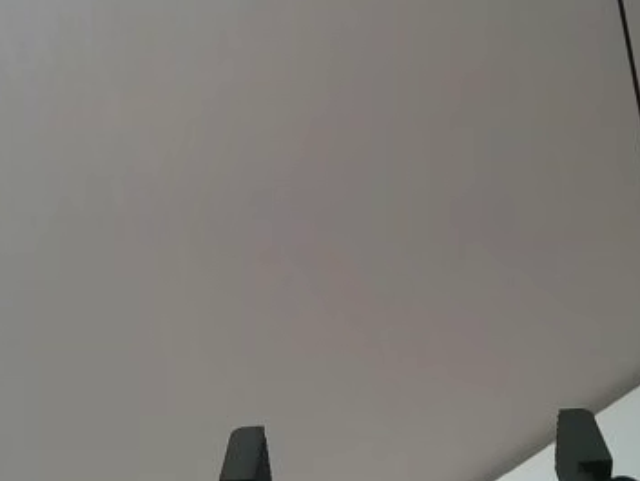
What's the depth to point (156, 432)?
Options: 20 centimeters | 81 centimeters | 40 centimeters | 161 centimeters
40 centimeters
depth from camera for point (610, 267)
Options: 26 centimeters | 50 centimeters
50 centimeters
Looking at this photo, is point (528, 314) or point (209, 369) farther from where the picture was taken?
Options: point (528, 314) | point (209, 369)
point (528, 314)
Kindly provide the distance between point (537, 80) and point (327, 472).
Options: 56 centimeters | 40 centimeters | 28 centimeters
28 centimeters
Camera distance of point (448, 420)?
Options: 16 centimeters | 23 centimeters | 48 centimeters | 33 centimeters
48 centimeters
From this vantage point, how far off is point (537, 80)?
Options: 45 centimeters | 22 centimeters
45 centimeters
